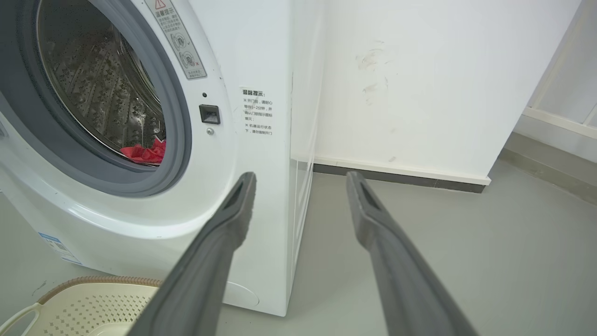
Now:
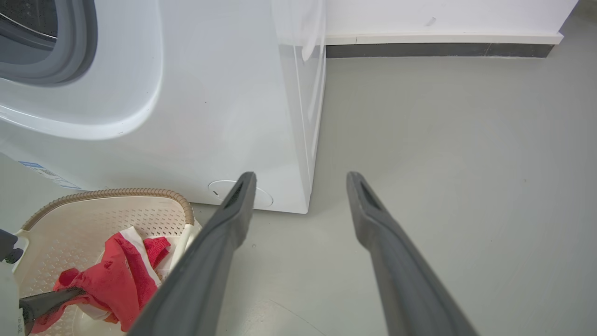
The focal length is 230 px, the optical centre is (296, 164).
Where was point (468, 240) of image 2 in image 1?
out of view
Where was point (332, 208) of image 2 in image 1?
[308, 311]
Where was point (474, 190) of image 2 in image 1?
hidden
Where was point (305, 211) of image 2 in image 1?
[284, 313]
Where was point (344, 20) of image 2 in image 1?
[329, 149]
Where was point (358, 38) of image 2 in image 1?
[339, 162]
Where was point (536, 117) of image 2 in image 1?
[473, 244]
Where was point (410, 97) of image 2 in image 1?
hidden
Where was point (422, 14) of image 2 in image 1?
[386, 154]
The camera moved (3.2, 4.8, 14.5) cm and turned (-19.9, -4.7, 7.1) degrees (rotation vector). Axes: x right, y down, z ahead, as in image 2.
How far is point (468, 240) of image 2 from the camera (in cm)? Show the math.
In image 1: out of view, so can't triangulate
Depth by eye ≈ 40.2 cm
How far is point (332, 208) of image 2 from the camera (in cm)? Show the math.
In image 1: (308, 311)
Lens distortion: small
With the camera's turn undone = (308, 311) rotated by (19.9, 4.7, -7.1) degrees = (336, 213)
Disparity in y = 213 − 208 = 5 px, too small to triangulate
Depth by eye ≈ 46.9 cm
